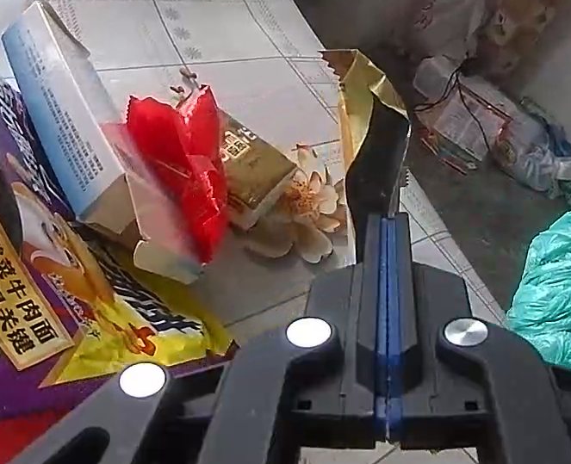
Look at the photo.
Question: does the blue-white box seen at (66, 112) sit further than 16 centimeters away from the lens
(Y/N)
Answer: Y.

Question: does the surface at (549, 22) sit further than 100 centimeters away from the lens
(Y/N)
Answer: Y.

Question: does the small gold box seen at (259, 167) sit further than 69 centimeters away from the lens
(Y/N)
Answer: N.

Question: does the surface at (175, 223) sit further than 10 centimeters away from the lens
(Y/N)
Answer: Y.

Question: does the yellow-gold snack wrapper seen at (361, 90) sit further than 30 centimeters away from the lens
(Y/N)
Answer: N.

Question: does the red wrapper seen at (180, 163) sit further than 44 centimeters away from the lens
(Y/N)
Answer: N.

